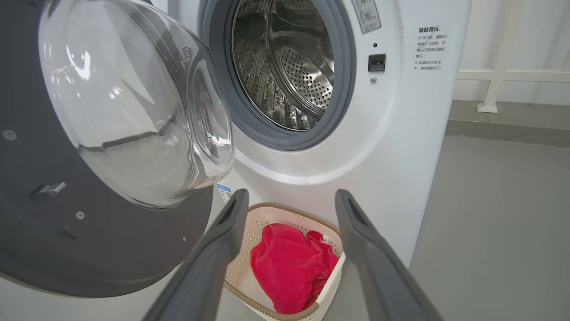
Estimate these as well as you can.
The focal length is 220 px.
The printed notice located at x=430, y=40 measures 3.3 cm across.
Of the white railing and the basket, the shallower in depth is the basket.
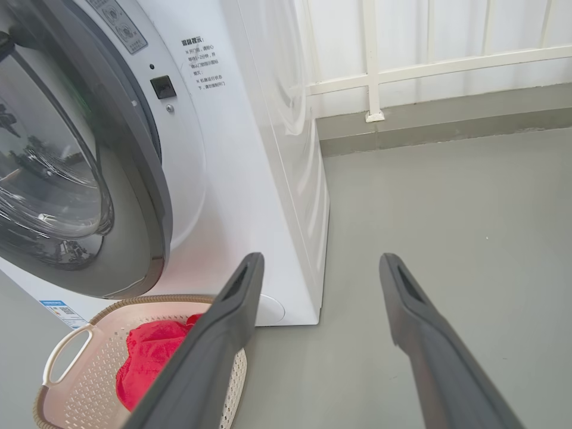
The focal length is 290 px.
Of the white washing machine and the printed notice located at x=205, y=69, the shallower in depth is the printed notice.
